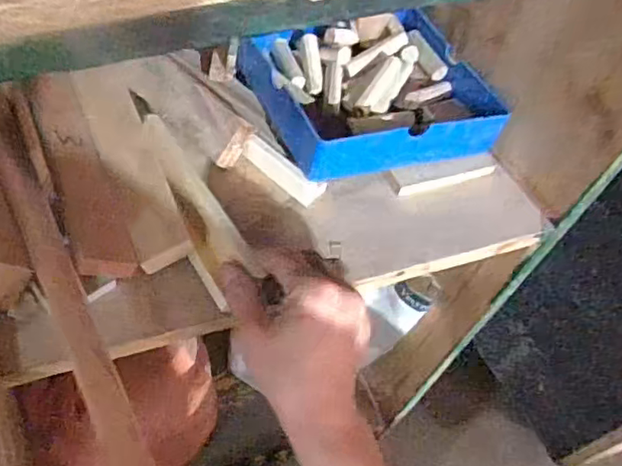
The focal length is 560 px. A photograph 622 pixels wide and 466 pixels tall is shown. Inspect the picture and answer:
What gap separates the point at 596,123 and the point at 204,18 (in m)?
0.38

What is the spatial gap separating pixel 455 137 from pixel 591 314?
1.198ft

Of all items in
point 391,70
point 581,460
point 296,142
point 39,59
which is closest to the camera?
point 39,59

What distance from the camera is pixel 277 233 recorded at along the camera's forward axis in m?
0.47

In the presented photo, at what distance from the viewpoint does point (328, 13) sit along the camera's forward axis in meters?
0.23

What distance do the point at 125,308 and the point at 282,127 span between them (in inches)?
8.45

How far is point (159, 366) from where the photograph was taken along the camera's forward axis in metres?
0.68

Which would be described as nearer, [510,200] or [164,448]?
[510,200]

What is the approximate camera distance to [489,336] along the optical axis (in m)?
0.89

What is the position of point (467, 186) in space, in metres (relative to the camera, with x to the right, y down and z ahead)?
(0.130, -0.035, 0.541)

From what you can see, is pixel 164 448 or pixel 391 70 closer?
pixel 391 70

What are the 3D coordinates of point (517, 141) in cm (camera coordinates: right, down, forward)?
(17.8, -7.5, 57.1)

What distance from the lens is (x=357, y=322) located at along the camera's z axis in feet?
1.22

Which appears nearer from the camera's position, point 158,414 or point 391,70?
point 391,70

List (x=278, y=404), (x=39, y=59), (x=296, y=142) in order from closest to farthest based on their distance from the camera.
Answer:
1. (x=39, y=59)
2. (x=278, y=404)
3. (x=296, y=142)

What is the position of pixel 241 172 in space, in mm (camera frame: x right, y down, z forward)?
(-66, -51, 508)

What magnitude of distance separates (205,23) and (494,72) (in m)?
0.42

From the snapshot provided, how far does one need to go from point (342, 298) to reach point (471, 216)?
0.20 m

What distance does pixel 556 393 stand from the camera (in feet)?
2.64

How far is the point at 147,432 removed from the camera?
64.9cm

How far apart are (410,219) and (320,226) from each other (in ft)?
0.27

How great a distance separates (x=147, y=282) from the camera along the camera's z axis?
41.2cm

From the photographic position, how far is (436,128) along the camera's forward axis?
510 mm
